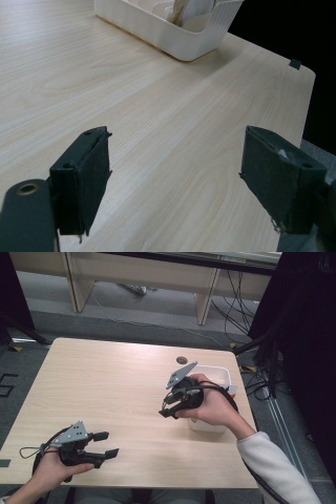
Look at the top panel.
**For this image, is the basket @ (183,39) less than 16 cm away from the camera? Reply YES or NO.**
NO

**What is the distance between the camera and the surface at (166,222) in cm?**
It's 16.8 cm away.

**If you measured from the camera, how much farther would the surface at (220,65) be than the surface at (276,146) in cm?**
That's about 30.6 cm.

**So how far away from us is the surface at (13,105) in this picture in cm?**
It's about 21.0 cm away.

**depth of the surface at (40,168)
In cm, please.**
The surface at (40,168) sits about 17.1 cm away.

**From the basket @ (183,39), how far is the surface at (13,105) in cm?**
About 23.1 cm, straight-line.

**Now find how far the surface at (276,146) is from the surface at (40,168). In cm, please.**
Looks like 16.6 cm.

